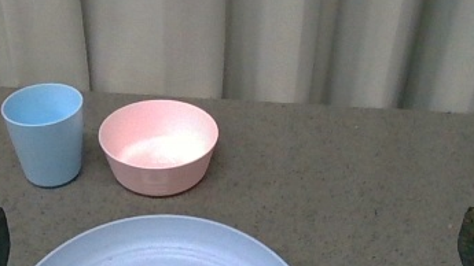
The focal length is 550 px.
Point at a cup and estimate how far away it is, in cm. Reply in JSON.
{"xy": [50, 129], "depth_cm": 50.4}
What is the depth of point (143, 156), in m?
0.59
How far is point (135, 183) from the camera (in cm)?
52.6
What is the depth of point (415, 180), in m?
0.56
